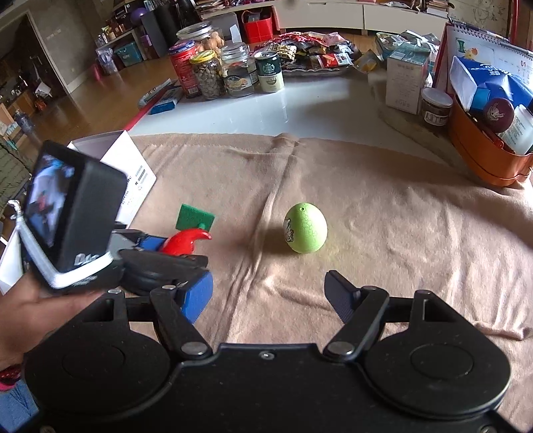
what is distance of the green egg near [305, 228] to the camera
Approximately 243 mm.

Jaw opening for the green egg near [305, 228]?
The green egg near [305, 228]: about 46 mm.

